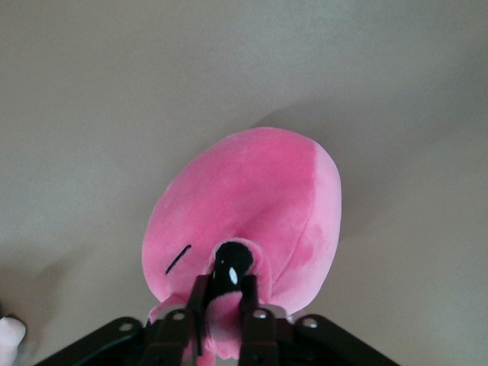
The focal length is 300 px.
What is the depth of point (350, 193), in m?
0.308
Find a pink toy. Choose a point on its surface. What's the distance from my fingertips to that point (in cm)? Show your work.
Where the fingertips would meet: at (226, 291), depth ≈ 16.4 cm
Pink toy: at (253, 207), depth ≈ 17.0 cm
Ahead = object depth - fingertip depth = 17.0 - 16.4 = 0.6 cm
Right of the fingertips ≈ 1.5 cm
Down from the fingertips ≈ -4.6 cm
Distance = √(ahead² + right² + down²) = √(0.6² + 1.5² + (-4.6)²) = 4.9 cm
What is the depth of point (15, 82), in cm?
30.9
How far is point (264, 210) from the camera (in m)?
0.168
